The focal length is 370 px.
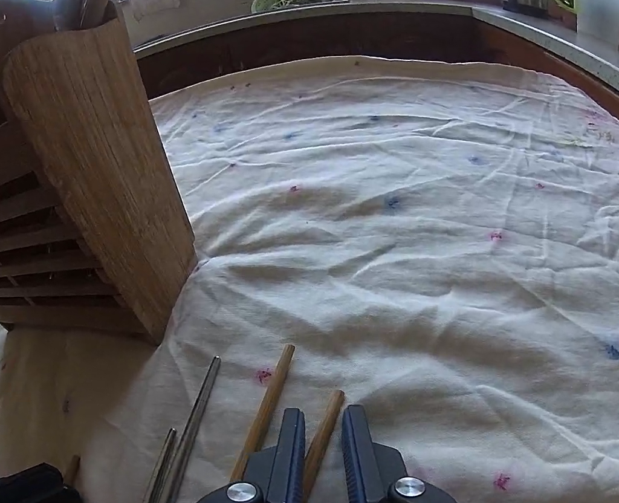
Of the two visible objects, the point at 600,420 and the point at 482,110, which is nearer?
the point at 600,420

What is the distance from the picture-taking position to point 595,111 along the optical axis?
288mm

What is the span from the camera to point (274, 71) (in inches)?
14.63

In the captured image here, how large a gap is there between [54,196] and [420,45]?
1097mm

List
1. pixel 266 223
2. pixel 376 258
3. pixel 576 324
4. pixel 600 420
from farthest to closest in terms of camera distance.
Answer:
pixel 266 223 → pixel 376 258 → pixel 576 324 → pixel 600 420

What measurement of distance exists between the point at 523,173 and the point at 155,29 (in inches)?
67.74

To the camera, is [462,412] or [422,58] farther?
[422,58]

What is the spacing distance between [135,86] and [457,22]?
106.2cm

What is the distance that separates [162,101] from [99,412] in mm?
376

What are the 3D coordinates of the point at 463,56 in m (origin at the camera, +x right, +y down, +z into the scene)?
(0.437, -0.600, 0.930)

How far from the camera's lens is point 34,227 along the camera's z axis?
0.375 feet

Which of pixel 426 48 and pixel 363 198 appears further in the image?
pixel 426 48

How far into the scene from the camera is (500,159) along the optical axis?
0.746 feet

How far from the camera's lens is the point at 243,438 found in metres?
0.117

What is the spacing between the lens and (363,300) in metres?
0.154

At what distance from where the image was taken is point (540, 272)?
0.494ft

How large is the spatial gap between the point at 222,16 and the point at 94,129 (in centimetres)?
158.5

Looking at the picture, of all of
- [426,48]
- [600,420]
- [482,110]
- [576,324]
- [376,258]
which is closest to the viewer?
[600,420]

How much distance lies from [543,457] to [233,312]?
0.137 metres

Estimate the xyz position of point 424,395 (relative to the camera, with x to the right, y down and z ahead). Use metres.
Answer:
(0.040, 0.049, 0.118)

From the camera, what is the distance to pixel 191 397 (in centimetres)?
13.2

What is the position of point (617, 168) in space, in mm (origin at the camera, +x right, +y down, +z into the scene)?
(236, -80, 213)

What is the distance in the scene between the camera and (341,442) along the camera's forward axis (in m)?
0.110
